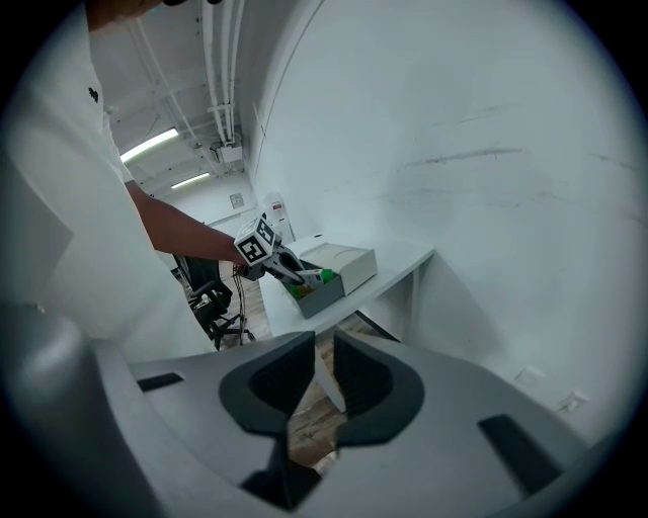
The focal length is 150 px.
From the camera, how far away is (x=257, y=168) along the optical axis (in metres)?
2.637

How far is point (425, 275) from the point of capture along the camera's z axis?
56.4 cm

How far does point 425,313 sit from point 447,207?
48.4 cm

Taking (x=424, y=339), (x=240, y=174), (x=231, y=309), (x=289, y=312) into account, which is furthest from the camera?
(x=240, y=174)

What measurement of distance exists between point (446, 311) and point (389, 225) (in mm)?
445

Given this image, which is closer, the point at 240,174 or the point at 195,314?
the point at 195,314

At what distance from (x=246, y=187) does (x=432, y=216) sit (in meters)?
5.546

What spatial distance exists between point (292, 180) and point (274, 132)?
601 millimetres

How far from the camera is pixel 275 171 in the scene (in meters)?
1.745

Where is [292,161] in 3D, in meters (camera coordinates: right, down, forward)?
(-0.286, -0.862, 1.225)

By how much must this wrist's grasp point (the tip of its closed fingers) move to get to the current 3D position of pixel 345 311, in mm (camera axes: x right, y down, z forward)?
(56, 68, 226)

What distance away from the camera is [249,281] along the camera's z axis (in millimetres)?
2537

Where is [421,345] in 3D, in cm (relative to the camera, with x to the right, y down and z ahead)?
(54.0, 48.8, 69.6)

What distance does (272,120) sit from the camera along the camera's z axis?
1230 millimetres

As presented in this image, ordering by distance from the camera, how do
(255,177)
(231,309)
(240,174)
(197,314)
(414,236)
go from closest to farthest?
(414,236), (197,314), (231,309), (255,177), (240,174)

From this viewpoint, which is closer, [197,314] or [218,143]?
[197,314]

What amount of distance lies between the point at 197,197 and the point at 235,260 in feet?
18.169

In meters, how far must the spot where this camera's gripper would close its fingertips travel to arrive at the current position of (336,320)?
0.237

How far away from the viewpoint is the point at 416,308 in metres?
0.660

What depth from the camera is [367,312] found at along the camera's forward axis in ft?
3.624

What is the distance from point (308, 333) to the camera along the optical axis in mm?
99

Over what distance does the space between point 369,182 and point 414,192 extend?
232 millimetres

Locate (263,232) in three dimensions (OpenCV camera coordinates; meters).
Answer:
(-0.131, -0.055, 0.318)

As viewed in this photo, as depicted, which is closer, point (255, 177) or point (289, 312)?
point (289, 312)

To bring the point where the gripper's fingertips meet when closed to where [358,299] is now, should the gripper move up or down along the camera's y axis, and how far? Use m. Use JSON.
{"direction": "down", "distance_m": 0.048}

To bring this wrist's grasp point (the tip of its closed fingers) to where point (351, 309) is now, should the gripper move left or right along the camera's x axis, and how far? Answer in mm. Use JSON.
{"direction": "right", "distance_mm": 71}

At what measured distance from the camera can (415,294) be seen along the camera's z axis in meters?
0.567
